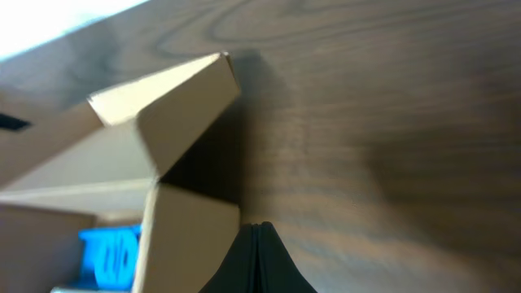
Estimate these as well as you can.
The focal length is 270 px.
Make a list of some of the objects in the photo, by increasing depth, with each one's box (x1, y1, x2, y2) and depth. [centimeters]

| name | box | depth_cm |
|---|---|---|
| open cardboard box | [0, 53, 239, 293] | 20.2 |
| blue plastic object | [75, 225, 141, 290] | 23.5 |

